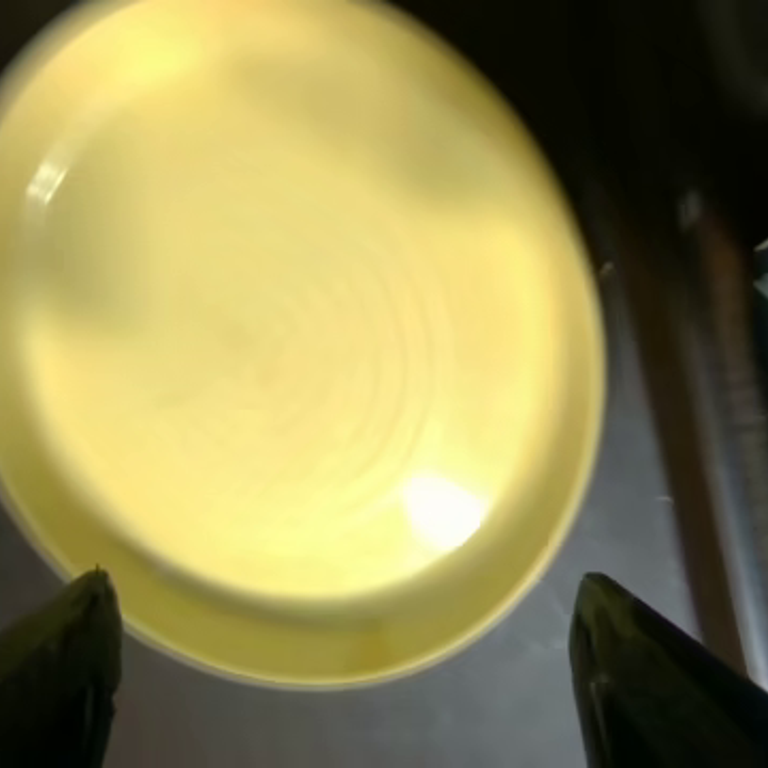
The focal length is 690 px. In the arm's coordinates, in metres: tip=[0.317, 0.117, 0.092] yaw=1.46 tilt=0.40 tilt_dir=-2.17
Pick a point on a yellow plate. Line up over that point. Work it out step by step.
Yellow plate: pixel (274, 312)
Going straight down, the gripper lands at: (464, 434)
Error right in the image ≈ -0.054 m
Error up in the image ≈ 0.029 m
Image right, in the arm's axes = (cos(yaw), sin(yaw)) = (cos(1.46), sin(1.46)) = (0.111, 0.994)
Image up, in the arm's axes = (-sin(yaw), cos(yaw)) = (-0.994, 0.111)
Move = error right × image right + error up × image up = -0.054 × (0.111, 0.994) + 0.029 × (-0.994, 0.111) = (-0.035, -0.050) m
New position = tip + move = (0.317, 0.117) + (-0.035, -0.050) = (0.282, 0.067) m
Length of the move = √((-0.035)² + (-0.050)²) = 0.061 m
Lined up to begin with (within 0.02 m)? 0.061 ≥ 0.02, so no
